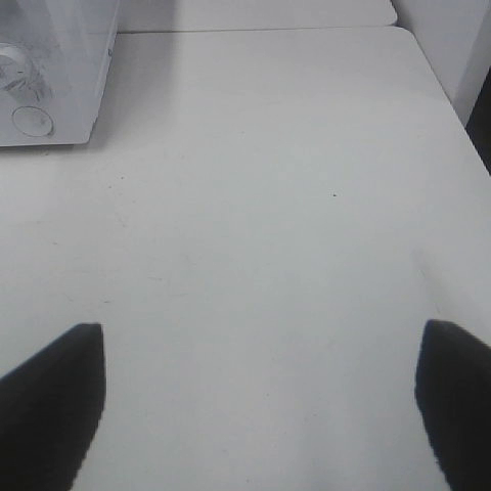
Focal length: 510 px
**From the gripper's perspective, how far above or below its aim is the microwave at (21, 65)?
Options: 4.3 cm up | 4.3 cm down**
4.3 cm up

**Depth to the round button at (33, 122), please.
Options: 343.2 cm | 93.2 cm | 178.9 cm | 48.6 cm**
48.6 cm

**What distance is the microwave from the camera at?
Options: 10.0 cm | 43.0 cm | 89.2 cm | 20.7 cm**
43.0 cm

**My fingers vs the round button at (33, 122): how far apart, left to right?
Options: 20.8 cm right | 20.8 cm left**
20.8 cm left

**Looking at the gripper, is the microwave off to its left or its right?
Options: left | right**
left

